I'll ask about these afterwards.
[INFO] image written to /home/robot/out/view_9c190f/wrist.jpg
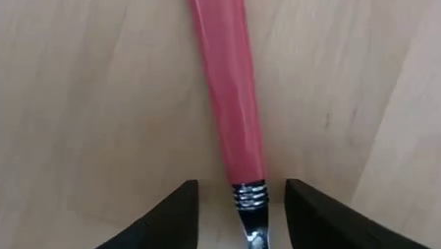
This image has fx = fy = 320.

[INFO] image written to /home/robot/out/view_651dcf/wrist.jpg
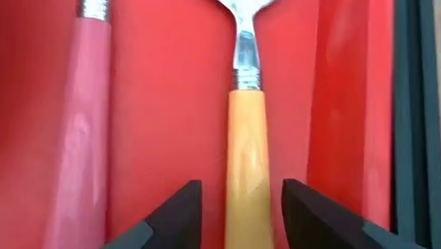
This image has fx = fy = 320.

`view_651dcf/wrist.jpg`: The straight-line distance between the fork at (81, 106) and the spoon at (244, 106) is 0.054m.
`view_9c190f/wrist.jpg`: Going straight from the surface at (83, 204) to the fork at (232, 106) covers 0.061m.
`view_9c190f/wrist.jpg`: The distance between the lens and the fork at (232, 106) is 0.099m.
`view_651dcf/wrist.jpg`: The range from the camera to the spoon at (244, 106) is 0.111m.
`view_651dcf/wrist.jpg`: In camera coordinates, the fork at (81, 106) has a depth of 0.099m.
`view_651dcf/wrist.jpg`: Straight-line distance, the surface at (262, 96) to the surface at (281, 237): 0.050m.
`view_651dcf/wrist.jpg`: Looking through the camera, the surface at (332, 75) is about 0.119m away.
